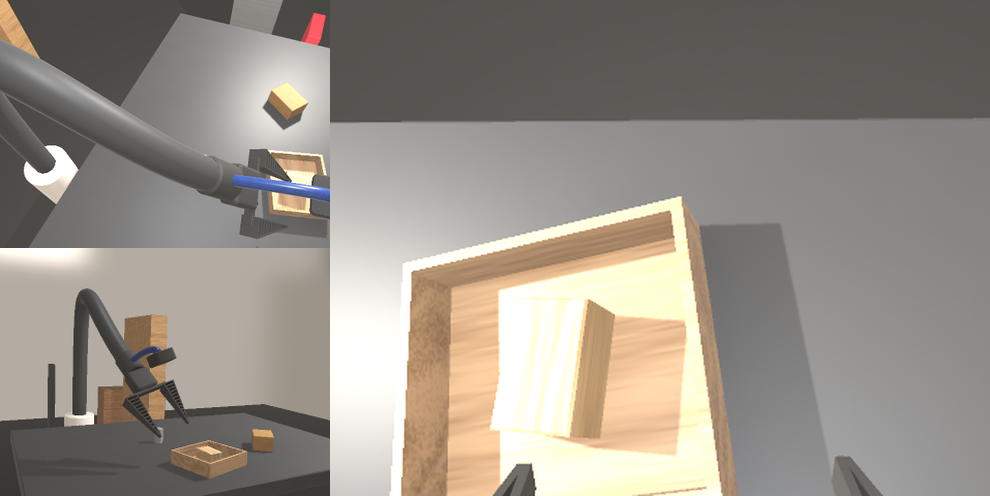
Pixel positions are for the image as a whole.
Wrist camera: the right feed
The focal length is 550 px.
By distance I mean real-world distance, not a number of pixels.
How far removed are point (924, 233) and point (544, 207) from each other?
15.8 cm

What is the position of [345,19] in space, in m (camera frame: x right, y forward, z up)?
(-1.033, 1.872, 0.748)

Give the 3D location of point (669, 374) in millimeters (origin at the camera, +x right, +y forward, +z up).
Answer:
(4, 205, -48)

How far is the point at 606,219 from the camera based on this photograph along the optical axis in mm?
207

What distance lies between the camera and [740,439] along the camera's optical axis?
0.193m

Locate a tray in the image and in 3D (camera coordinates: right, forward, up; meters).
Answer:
(639, 385), at (-0.008, 0.208, -0.052)

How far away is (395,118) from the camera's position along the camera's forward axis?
1642 millimetres

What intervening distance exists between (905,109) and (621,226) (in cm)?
114.6

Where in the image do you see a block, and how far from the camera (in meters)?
(554, 369), 0.190 meters

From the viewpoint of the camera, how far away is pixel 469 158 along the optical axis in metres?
0.276

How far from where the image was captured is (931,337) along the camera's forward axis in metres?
0.185

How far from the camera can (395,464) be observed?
0.199m

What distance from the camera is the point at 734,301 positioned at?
210 millimetres

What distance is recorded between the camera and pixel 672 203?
201mm
